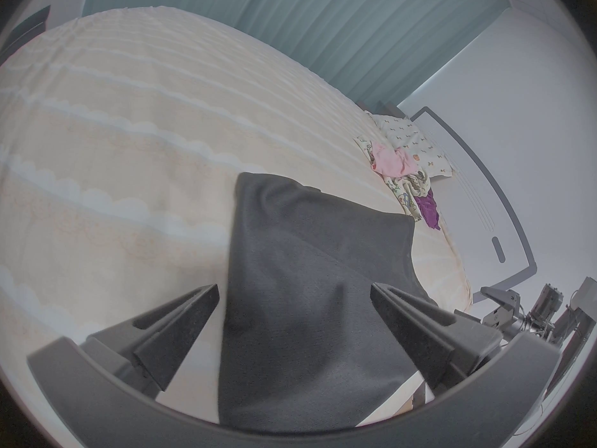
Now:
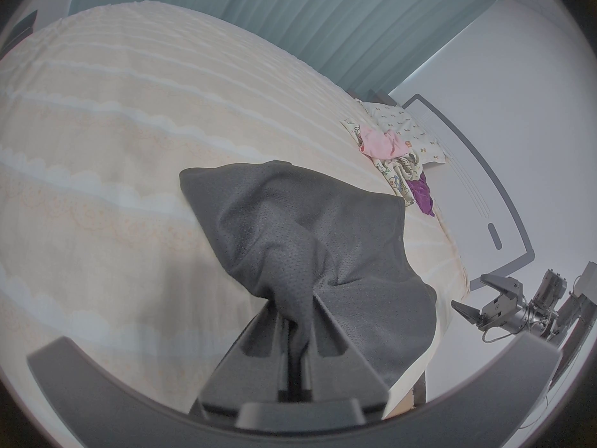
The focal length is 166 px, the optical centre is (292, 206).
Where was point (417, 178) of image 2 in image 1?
[424, 194]
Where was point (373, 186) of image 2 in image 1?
[385, 206]
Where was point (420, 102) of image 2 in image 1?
[428, 115]
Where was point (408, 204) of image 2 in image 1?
[416, 220]
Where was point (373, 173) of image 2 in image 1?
[384, 191]
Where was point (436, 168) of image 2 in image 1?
[443, 181]
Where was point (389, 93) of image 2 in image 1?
[397, 105]
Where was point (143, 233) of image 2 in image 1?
[196, 261]
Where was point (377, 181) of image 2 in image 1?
[388, 200]
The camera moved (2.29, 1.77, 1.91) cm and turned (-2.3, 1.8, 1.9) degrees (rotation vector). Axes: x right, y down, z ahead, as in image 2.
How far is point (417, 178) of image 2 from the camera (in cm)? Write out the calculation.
Match in image 1: (424, 194)
Lens distortion: too large to triangulate
Depth ≈ 42.4 cm
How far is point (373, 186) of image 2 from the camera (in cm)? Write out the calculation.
Match in image 1: (385, 206)
Lens distortion: too large to triangulate
Depth ≈ 31.5 cm
